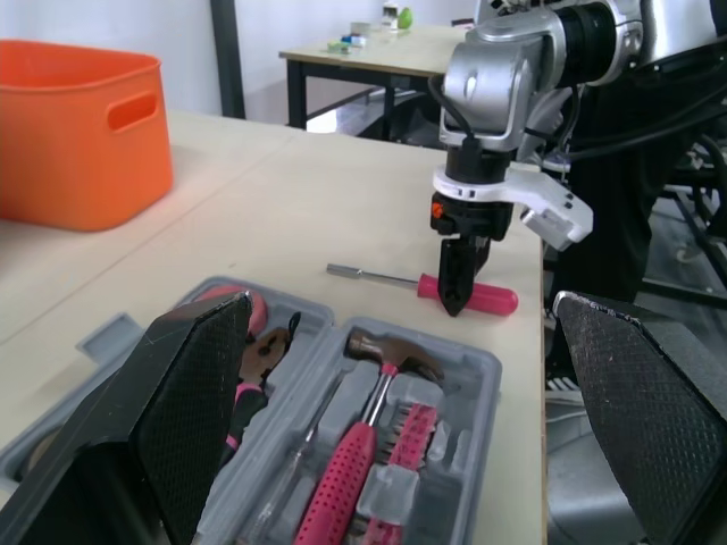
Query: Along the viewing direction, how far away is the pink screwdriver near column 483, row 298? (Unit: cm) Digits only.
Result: 38.5
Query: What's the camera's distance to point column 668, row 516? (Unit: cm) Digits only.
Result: 6.5
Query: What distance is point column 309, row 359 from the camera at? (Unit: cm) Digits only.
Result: 30.6
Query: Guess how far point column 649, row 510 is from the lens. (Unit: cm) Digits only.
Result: 6.9
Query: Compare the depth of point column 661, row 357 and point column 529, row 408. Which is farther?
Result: point column 529, row 408
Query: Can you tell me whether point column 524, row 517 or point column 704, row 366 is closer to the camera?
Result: point column 704, row 366
